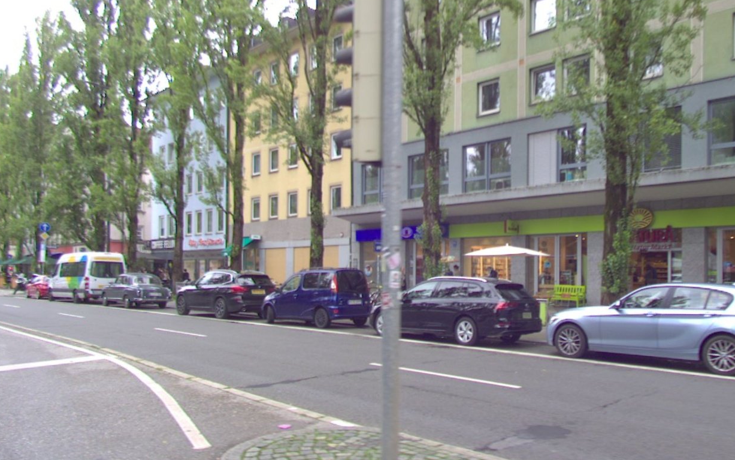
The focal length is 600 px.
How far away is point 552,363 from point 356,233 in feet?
75.7

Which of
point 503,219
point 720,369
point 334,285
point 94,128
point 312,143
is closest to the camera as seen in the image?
point 720,369

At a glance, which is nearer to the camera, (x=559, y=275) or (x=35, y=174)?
(x=559, y=275)

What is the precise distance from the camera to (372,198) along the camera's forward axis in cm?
3492

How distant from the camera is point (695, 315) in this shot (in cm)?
902

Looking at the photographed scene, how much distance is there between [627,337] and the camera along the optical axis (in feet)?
32.1

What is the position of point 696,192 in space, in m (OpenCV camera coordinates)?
(10.82, -1.22, 18.69)

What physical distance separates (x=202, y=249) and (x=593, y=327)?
4067 cm

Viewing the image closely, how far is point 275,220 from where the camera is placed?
39.9 m

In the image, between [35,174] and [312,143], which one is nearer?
[312,143]

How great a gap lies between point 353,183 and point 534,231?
40.9 feet

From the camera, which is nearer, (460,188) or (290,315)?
(290,315)

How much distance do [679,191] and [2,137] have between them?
69012 mm

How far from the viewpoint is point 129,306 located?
90.0 feet

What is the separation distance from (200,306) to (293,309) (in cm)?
508

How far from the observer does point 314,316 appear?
17.3m

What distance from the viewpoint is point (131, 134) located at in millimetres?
41969

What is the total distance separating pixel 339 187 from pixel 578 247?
52.4 ft

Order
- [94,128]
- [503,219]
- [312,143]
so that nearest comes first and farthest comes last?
1. [312,143]
2. [503,219]
3. [94,128]

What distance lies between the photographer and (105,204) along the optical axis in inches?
1625

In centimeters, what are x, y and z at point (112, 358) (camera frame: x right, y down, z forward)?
(-418, 208, 1036)

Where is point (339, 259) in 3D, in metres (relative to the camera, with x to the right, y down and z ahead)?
(-1.46, 1.64, 34.15)

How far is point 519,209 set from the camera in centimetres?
2422
